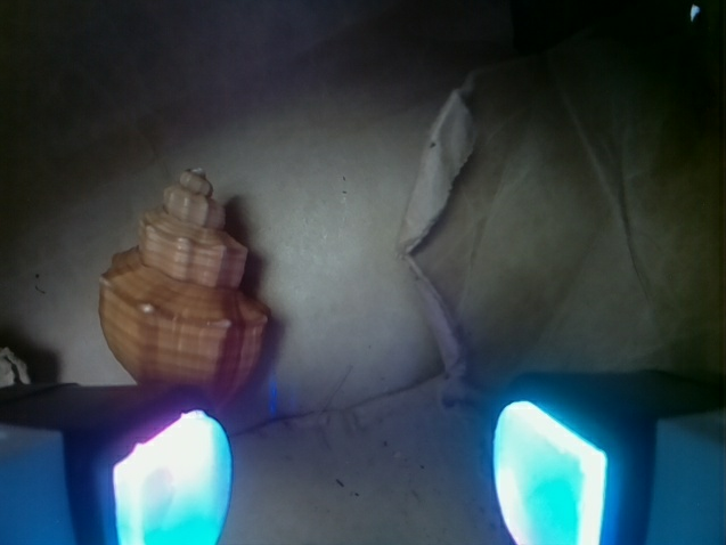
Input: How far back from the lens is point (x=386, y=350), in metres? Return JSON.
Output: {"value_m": 0.094}
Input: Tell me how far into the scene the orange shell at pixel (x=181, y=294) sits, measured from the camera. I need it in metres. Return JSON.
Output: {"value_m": 0.068}
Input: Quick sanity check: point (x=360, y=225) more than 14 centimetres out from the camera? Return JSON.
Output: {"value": false}
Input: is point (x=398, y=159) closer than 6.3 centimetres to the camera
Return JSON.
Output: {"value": false}
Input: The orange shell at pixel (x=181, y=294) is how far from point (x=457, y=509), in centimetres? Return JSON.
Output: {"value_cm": 8.2}
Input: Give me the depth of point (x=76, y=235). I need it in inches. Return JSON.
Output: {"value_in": 3.4}
